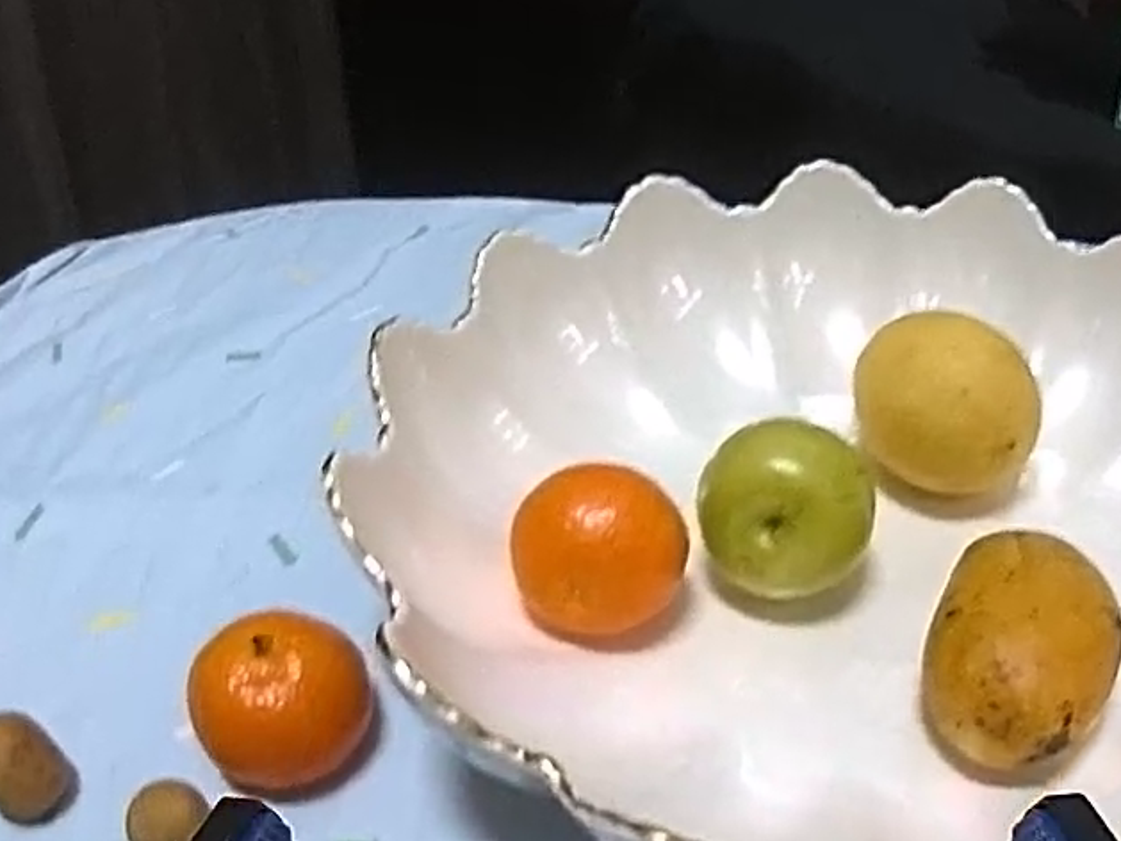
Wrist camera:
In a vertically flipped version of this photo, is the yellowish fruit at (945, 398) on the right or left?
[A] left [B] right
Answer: [B]
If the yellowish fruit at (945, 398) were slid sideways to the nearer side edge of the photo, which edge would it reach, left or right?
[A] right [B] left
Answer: [A]
